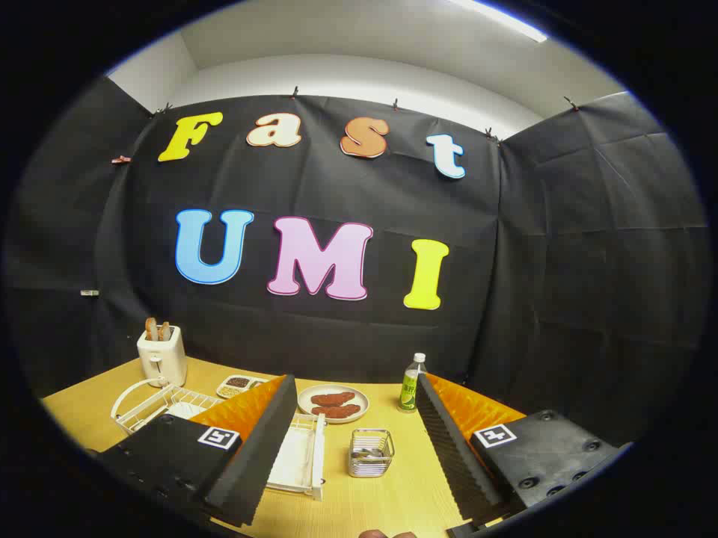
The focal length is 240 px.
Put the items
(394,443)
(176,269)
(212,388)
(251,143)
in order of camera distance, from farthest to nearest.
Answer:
1. (251,143)
2. (176,269)
3. (212,388)
4. (394,443)

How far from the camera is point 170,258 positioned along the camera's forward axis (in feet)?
2.347

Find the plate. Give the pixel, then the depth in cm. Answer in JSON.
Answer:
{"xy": [183, 409], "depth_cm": 38.9}

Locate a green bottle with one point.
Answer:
(411,382)

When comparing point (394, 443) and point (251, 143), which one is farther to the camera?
point (251, 143)

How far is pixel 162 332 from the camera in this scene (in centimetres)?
51.2

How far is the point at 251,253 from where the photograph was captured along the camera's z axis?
0.785 metres

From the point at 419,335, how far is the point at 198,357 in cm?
87.2

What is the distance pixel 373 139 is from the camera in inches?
35.70

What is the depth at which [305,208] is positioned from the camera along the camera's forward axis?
0.830 metres

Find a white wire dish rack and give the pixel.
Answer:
[137,407]

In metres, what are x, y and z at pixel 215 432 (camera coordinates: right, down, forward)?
(-0.053, 0.068, 0.058)

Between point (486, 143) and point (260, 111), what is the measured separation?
112.5 centimetres

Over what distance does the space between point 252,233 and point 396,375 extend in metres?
0.813

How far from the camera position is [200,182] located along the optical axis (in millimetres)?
746

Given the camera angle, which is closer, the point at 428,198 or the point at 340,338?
the point at 340,338

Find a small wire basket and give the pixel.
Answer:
(371, 452)

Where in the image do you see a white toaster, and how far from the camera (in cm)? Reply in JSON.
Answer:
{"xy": [161, 357], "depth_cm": 44.3}

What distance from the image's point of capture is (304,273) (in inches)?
32.19

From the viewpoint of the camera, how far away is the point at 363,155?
2.930 feet

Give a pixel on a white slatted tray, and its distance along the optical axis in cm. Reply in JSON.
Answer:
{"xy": [298, 457], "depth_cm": 33.6}

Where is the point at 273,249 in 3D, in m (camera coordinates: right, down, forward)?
(-0.292, -0.077, 0.800)

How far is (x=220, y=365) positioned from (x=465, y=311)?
99.7cm
